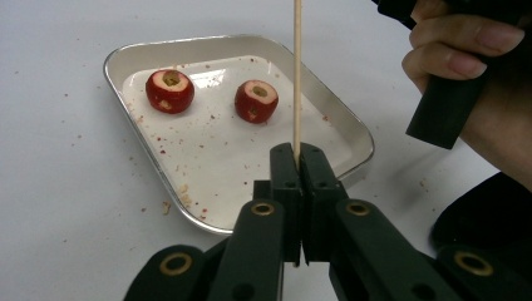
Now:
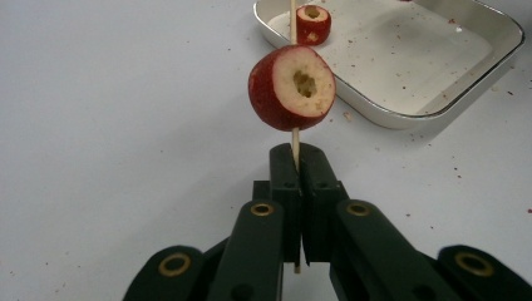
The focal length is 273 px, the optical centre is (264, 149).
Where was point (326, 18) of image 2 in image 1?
[184, 88]
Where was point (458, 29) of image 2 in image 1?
[329, 127]
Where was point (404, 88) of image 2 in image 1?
[246, 183]
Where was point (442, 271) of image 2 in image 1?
on the gripper
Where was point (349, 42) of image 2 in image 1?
[211, 117]
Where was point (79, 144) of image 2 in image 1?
out of view
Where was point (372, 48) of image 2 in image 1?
[232, 129]
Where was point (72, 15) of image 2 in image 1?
out of view
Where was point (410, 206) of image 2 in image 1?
out of view
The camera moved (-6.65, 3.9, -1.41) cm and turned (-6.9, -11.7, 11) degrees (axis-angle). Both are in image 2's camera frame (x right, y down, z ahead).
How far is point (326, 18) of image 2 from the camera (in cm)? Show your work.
In image 1: (184, 88)
Lens distortion: small
Without the rotation = (184, 88) rotated by (6.9, 11.7, -11) degrees = (227, 67)
Parallax in x = 227 - 326 = -99 px
Pixels from centre = 227 - 264 = -37 px
Depth = (focal length * move right - pixels from centre * move ahead) / parallax = (273 * (-6.65) - (-37) * (-1.41)) / (-99) = (-1815.45 - 52.17) / (-99) = -1867.62 / (-99) = 18.9 cm
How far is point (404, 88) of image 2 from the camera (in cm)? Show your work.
In image 1: (246, 183)
Lens distortion: small
Without the rotation = (246, 183) rotated by (6.9, 11.7, -11) degrees = (305, 148)
Parallax in x = 305 - 404 = -99 px
Pixels from centre = 305 - 264 = 41 px
Depth = (focal length * move right - pixels from centre * move ahead) / parallax = (273 * (-6.65) - 41 * (-1.41)) / (-99) = (-1815.45 - (-57.81)) / (-99) = -1757.64 / (-99) = 17.8 cm
